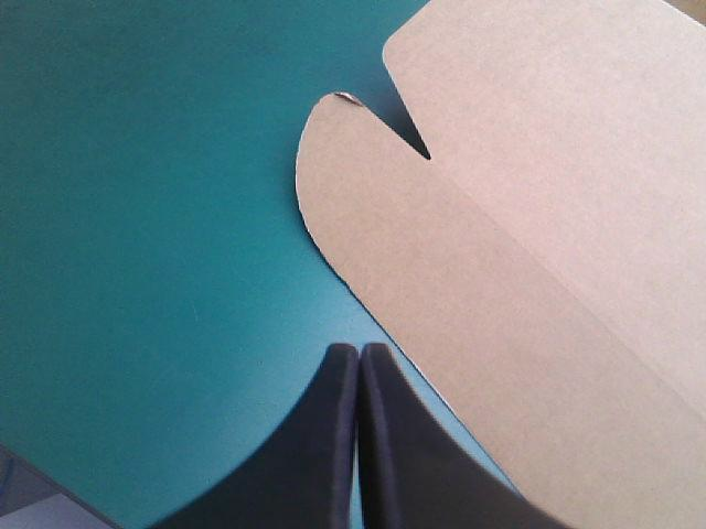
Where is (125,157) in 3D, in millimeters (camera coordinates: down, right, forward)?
(-62, -171, 413)

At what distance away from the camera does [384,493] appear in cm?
6.7

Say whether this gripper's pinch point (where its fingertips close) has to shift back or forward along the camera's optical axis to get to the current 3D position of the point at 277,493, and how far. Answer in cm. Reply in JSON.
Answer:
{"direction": "back", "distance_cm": 5.7}

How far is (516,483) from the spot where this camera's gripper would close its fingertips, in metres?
0.234

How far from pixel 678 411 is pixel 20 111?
50.9 cm

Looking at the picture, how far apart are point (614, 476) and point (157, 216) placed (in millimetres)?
334

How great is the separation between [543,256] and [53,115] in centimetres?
38.3

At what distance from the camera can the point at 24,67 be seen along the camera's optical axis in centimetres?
45.3

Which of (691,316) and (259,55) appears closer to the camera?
(691,316)

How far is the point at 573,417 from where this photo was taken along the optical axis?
32.7 centimetres

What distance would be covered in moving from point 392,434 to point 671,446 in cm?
31.1

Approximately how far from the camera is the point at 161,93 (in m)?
0.441

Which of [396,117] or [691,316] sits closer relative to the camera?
[691,316]

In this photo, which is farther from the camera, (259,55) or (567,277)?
(259,55)

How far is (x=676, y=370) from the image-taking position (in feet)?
1.116

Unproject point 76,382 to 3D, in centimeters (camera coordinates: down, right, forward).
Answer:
(8.8, -16.8, 33.6)

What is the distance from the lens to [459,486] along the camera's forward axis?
0.069m

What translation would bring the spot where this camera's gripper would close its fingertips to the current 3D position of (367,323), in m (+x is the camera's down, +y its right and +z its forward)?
(0.023, 0.009, 0.231)

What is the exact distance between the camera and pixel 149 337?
0.349 metres

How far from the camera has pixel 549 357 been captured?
344mm

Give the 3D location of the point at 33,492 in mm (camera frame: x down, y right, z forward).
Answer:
(143, -180, 310)

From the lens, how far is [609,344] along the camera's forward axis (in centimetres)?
34.8

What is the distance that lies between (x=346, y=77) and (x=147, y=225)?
7.76 inches

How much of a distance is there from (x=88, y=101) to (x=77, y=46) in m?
0.064

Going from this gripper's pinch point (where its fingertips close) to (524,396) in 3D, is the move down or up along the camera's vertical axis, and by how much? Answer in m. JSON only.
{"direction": "down", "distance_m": 0.063}
